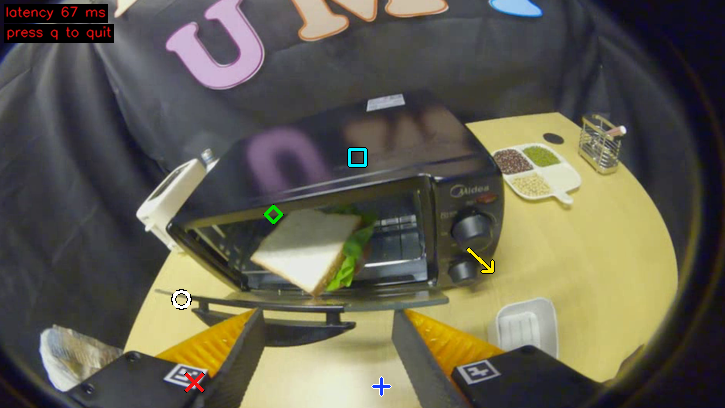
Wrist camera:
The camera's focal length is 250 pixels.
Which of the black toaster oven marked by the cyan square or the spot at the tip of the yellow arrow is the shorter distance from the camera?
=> Between the black toaster oven marked by the cyan square and the spot at the tip of the yellow arrow, the lens is nearest to the black toaster oven marked by the cyan square.
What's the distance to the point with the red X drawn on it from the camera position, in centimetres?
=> In this image, the depth of the point with the red X drawn on it is roughly 4.6 cm.
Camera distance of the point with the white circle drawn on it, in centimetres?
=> The camera sees the point with the white circle drawn on it at a depth of 37.3 cm.
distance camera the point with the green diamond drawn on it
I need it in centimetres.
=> Looking through the camera, the point with the green diamond drawn on it is about 19.8 cm away.
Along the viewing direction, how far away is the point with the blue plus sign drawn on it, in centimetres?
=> The distance between the lens and the point with the blue plus sign drawn on it is 20.5 cm.
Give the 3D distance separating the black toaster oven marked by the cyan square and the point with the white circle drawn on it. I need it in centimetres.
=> The distance from the black toaster oven marked by the cyan square to the point with the white circle drawn on it is 46.7 cm.
